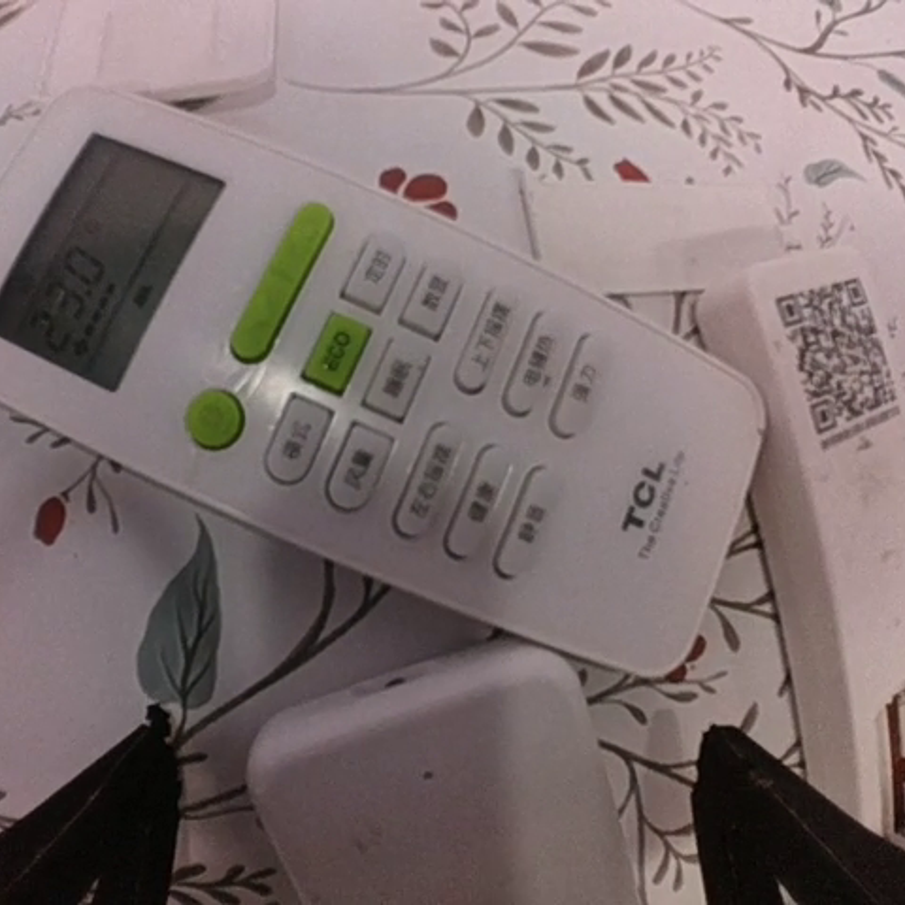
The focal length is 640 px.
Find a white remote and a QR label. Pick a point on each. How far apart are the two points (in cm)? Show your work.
White remote: pixel (283, 344), depth ≈ 9.0 cm
QR label: pixel (828, 321), depth ≈ 10.2 cm
Difference across the image ≈ 9.4 cm
Depth difference = 10.2 − 9.0 = 1.2 cm
Straight-line distance = √(difference across the image² + depth difference²) = √(9.4² + 1.2²) = 9.5 cm
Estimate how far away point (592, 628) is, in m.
0.10
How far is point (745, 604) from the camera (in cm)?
11.7
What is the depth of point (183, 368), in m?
0.09
